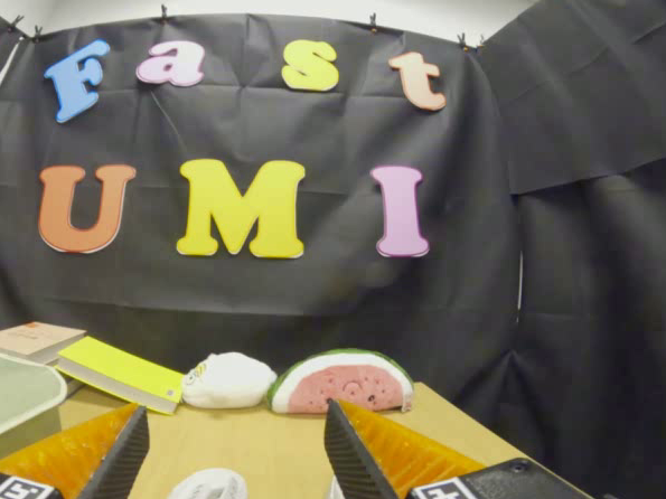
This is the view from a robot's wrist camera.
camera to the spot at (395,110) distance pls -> Roughly 111.4cm from the viewpoint.
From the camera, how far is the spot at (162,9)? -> I'd say 98.1cm.
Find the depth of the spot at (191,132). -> 96.5cm or so.
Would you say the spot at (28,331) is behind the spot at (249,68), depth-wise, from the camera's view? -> no
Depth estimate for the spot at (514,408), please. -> It's about 95.5cm away.
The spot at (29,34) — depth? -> Roughly 83.7cm from the viewpoint.
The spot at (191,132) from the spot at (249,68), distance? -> Close to 32.9cm.
